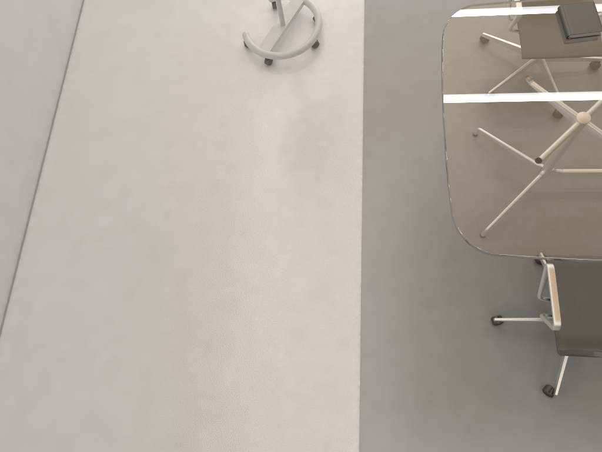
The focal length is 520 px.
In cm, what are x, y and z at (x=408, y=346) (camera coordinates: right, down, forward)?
(57, 64, 277)

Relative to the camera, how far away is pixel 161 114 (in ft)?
11.4

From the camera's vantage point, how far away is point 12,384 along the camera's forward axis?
294 centimetres

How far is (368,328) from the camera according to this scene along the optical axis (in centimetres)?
282

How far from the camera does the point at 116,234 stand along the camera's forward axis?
126 inches

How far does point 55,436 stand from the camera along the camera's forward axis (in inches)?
111

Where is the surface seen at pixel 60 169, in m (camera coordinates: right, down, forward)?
(-1.57, -0.37, 3.41)

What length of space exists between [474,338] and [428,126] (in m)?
1.30

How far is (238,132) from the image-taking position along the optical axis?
3357 mm

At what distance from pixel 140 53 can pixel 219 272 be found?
175cm

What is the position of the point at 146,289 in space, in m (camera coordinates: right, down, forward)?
(-0.91, 0.37, 3.05)

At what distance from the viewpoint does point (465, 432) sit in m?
2.59

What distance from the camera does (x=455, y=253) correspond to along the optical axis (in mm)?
2916

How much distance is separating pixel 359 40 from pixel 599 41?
59.2 inches

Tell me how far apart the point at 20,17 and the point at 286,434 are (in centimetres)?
292

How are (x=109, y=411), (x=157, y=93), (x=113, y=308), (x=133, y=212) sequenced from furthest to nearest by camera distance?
(x=157, y=93), (x=133, y=212), (x=113, y=308), (x=109, y=411)

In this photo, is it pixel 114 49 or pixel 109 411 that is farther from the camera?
pixel 114 49

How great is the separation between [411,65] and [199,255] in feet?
5.95

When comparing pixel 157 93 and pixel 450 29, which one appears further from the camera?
pixel 157 93

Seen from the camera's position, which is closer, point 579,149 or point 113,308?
point 579,149

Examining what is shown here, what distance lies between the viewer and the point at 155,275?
10.1 ft

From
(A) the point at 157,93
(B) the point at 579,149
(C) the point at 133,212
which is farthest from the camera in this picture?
(A) the point at 157,93

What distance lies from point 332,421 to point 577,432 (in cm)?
119
